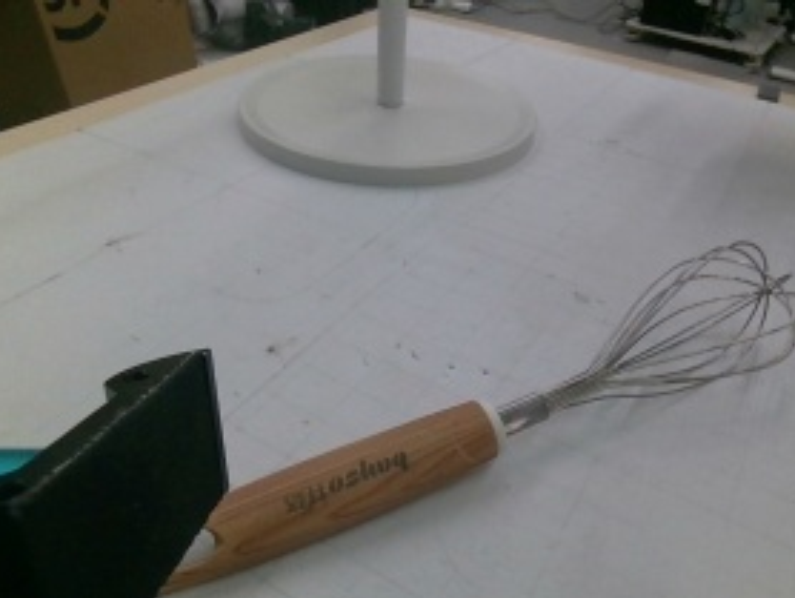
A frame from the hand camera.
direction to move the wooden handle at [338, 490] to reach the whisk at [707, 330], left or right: right
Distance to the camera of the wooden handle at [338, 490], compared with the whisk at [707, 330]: closer.
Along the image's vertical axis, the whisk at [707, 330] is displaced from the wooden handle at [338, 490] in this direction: up.
